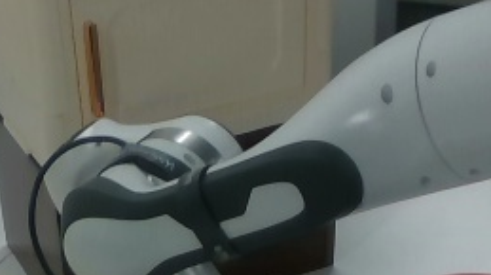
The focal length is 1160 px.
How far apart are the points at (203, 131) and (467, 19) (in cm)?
25.8
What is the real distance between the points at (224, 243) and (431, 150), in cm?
15.7
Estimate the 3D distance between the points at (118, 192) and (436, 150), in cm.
23.5
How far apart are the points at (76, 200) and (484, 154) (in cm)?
29.8
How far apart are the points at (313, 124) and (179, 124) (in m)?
0.19
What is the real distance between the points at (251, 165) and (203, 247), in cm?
7.6
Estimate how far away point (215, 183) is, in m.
0.79
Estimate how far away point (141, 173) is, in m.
0.87
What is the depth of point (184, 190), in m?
0.80
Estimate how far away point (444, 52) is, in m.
0.70
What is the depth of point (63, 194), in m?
0.97
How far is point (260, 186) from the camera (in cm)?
76.7
